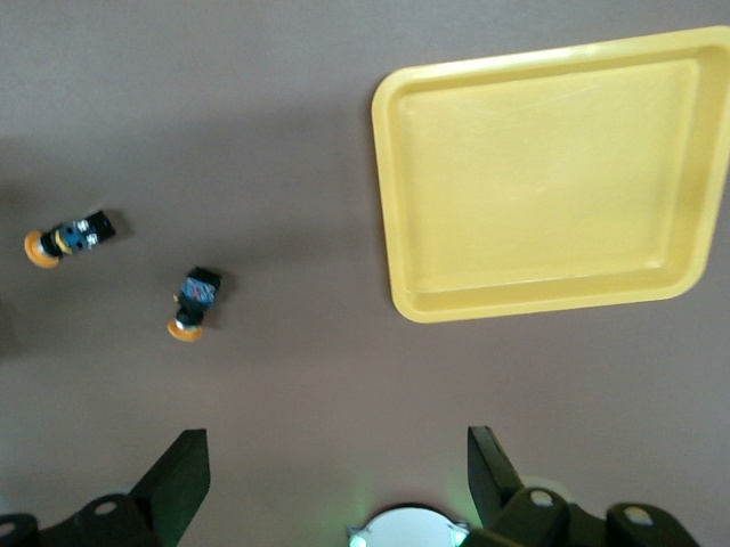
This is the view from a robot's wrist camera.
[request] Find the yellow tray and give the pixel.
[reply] x=536, y=184
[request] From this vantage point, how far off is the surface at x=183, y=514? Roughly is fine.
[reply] 13 cm.
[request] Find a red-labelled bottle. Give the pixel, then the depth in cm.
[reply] I can't spot any red-labelled bottle.
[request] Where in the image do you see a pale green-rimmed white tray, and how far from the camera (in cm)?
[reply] This image doesn't seem to have a pale green-rimmed white tray in it.
